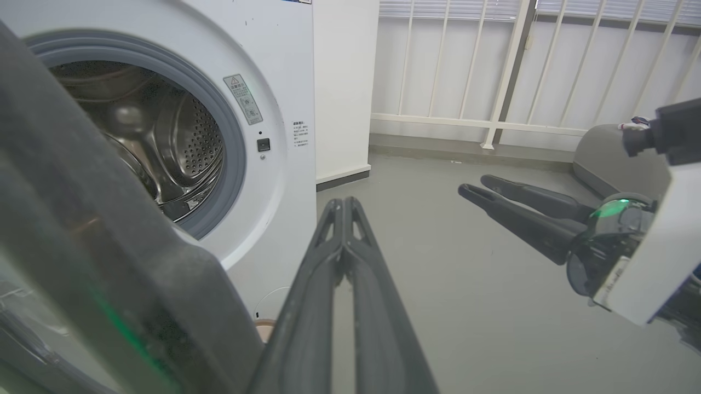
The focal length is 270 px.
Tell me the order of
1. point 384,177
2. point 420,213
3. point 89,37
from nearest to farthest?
point 89,37
point 420,213
point 384,177

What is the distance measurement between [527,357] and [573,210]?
619 millimetres

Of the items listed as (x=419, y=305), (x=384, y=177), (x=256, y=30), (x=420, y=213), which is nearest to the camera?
(x=256, y=30)

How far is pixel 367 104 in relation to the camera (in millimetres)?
1286

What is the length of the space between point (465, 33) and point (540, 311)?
43.87 inches

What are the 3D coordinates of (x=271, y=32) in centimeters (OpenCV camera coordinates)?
(-11.3, -23.3, 39.1)

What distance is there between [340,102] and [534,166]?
3.412 feet

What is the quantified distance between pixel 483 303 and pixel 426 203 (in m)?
0.538

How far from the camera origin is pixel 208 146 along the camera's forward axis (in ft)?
1.503

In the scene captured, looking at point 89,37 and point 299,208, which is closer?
point 89,37

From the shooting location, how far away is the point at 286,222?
0.557 meters

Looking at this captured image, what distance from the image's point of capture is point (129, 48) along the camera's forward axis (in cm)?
32.2

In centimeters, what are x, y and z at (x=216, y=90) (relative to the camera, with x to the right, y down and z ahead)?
(-19.8, -15.1, 40.1)

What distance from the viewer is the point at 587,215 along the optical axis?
191 millimetres

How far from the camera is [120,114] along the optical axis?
0.383 m

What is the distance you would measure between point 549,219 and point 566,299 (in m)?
0.830

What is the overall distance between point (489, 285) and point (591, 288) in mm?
758

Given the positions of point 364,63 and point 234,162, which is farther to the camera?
point 364,63

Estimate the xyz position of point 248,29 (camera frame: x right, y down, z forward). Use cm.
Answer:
(-14.0, -22.8, 37.5)

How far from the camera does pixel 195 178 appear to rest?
0.473 m

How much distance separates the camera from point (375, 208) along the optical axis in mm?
1170

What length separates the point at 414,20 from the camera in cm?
121.3

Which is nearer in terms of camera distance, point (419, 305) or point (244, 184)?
point (244, 184)
